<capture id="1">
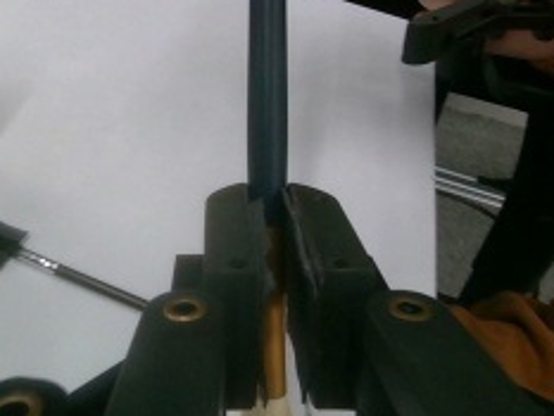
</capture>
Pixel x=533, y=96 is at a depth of 0.358 m.
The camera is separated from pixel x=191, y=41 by 0.396 m.
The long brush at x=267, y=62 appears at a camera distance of 0.098 m.
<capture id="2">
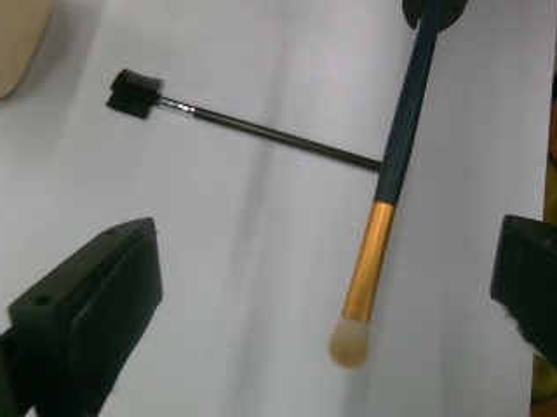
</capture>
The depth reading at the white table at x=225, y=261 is 0.189 m.
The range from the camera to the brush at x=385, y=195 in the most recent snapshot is 0.114 m.
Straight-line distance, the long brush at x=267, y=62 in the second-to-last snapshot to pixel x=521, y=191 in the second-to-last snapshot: 0.415 m.
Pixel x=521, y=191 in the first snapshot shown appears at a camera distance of 0.458 m.
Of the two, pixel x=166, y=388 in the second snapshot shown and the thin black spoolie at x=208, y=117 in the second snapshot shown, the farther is the thin black spoolie at x=208, y=117 in the second snapshot shown.
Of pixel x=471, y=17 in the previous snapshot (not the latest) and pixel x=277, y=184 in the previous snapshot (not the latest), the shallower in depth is pixel x=277, y=184 in the previous snapshot (not the latest).
